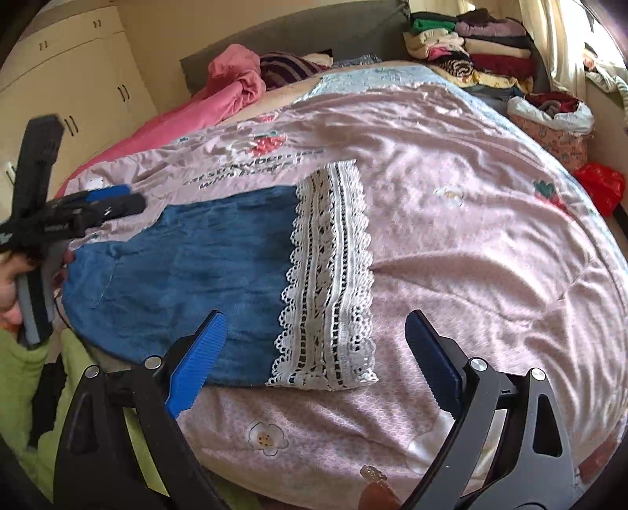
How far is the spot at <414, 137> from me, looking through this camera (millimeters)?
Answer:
roughly 285 mm
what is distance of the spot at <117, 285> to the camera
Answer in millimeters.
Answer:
roughly 251 mm
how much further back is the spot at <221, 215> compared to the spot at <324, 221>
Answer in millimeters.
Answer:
roughly 68 mm
